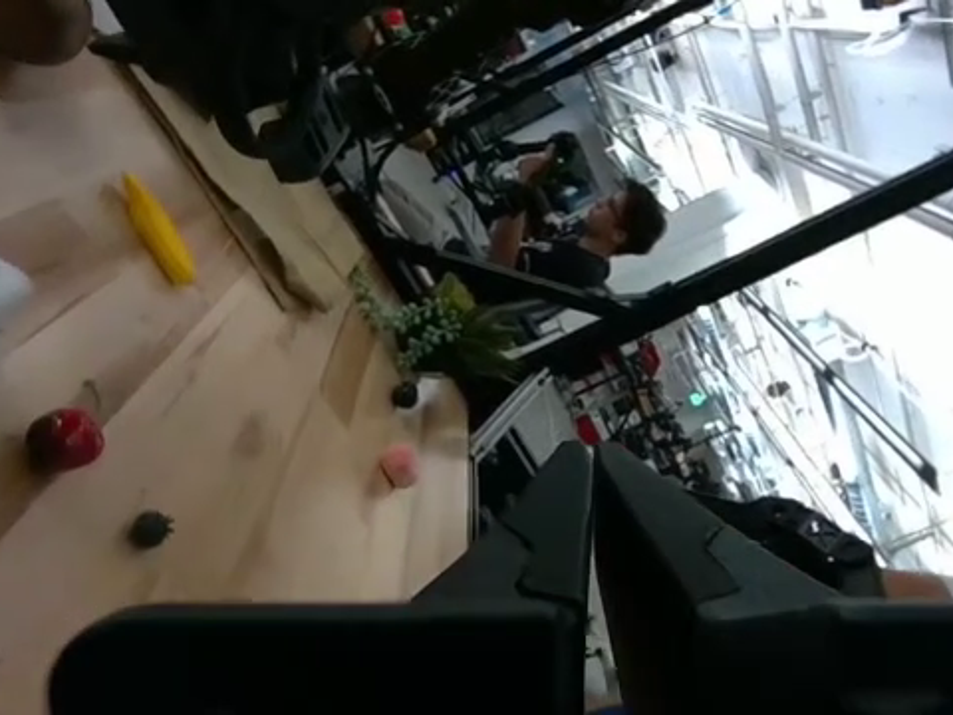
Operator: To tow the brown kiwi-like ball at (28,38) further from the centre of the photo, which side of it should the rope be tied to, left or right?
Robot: Left
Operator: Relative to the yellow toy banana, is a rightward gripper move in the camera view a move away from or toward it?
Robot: Away from
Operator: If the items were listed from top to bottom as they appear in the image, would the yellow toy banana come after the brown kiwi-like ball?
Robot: Yes
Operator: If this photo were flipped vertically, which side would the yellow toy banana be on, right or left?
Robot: Left
